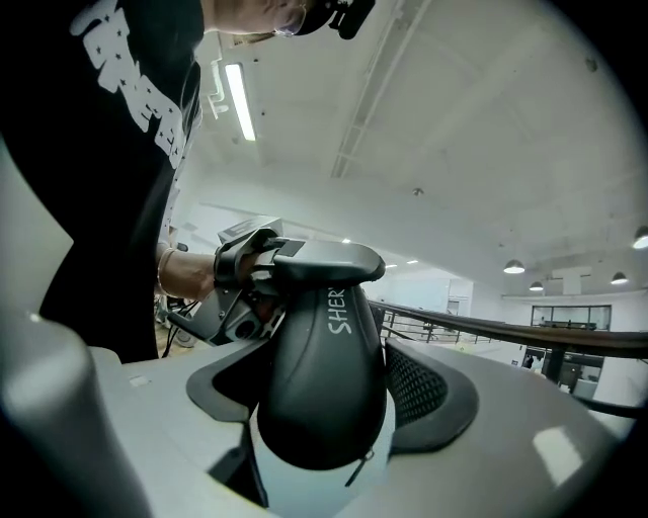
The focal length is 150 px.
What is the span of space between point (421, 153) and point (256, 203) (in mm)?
3451

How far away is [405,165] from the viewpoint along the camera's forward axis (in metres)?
2.44

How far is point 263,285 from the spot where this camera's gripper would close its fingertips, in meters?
0.06

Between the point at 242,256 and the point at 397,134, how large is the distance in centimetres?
300.3

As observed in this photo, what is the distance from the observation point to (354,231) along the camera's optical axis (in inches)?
132.97

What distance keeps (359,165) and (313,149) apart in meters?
0.99

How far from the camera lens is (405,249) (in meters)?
3.51

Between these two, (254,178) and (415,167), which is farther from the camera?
(254,178)

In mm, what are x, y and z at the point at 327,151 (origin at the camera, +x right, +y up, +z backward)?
(82, 2130, -2523)

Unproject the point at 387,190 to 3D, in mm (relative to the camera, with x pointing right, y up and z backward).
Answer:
(1508, 1708, -3246)

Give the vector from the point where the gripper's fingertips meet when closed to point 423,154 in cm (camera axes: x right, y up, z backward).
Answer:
(178.2, 197.9, -196.3)

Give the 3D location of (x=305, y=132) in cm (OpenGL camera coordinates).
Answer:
(-31.8, 232.7, -220.8)

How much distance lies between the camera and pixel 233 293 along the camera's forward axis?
0.11 metres

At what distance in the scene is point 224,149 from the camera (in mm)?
2604

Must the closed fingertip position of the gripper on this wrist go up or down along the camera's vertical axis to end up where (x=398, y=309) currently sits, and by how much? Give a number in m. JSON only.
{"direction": "down", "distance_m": 0.353}

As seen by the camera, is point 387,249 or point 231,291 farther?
point 387,249

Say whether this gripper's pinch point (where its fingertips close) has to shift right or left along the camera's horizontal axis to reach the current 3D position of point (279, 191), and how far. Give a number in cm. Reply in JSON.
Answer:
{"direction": "left", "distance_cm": 95.7}

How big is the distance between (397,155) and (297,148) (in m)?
1.93

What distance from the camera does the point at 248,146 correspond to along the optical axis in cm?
253.4

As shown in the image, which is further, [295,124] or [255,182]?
[255,182]

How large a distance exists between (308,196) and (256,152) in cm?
150.0

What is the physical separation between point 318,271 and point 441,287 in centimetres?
698.2

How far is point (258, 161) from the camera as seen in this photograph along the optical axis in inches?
113.07

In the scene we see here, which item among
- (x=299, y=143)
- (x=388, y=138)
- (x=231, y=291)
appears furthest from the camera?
(x=299, y=143)

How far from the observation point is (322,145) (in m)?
2.43

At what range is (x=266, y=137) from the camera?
237.9 centimetres

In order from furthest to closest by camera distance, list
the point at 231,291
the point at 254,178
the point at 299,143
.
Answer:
the point at 254,178, the point at 299,143, the point at 231,291
